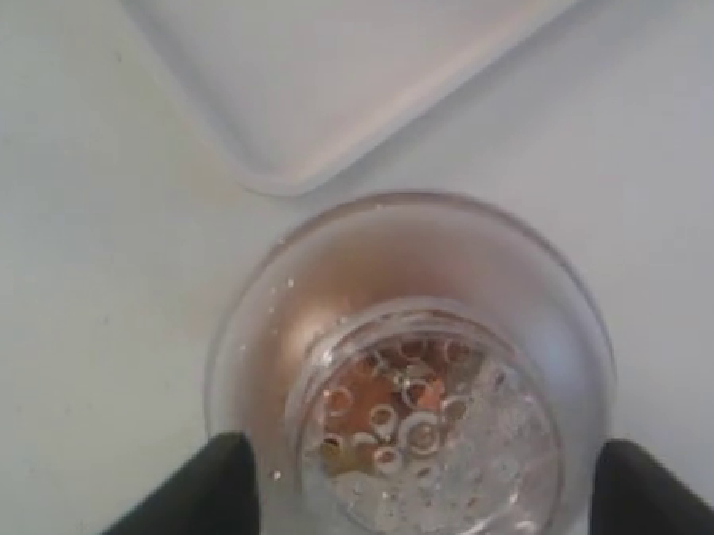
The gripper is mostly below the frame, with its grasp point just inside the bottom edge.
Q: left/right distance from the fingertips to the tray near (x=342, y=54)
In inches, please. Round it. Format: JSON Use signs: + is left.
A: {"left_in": 1}
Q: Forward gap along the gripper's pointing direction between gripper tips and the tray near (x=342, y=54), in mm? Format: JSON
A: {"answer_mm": 239}
